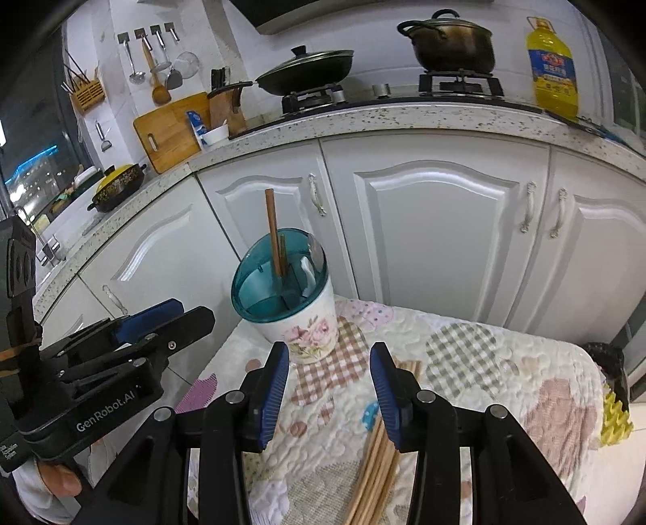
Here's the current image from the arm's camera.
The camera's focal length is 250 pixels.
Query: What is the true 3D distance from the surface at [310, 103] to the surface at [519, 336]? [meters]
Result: 0.778 m.
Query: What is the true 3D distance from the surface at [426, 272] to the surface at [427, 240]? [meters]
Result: 0.096 m.
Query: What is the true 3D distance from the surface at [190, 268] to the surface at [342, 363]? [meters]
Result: 0.627 m.
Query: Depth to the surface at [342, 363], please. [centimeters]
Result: 31.5 cm.
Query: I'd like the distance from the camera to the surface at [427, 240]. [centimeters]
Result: 50.4 cm.
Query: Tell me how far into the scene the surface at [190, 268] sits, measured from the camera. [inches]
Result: 28.2 in.
